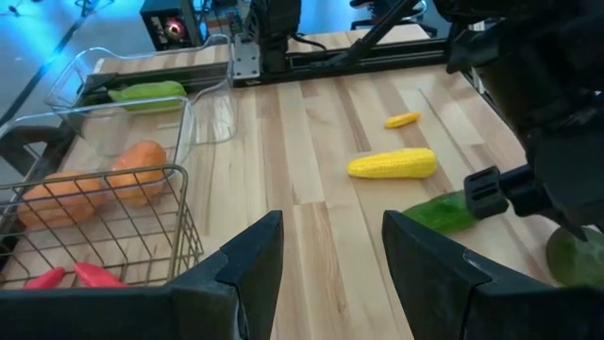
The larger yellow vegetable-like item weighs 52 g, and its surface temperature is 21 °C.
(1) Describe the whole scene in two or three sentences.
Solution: A robot's black gripper is over a wooden tabletop with several vegetable-like items on it, including yellow and green ones. On the left are a wire basket and clear plastic containers, with orange and red items in view there. Another dark robot arm reaches in from the right, and some equipment stands in the background.
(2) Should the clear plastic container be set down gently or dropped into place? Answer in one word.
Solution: Gently
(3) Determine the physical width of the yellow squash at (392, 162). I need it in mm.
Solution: 36
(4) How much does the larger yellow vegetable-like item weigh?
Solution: It weighs 52 g.
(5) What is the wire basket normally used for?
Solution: Holding and carrying items
